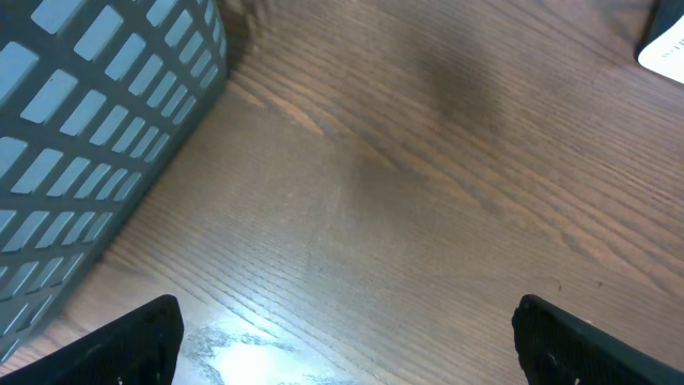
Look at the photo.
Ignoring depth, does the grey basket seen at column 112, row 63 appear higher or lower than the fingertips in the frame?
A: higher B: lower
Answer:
A
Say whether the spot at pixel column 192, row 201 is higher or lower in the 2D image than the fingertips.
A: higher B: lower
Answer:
A
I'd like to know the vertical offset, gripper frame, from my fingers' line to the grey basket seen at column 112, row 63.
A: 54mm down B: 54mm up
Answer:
B
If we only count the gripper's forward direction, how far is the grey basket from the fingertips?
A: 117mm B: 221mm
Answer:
A
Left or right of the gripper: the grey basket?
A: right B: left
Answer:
B
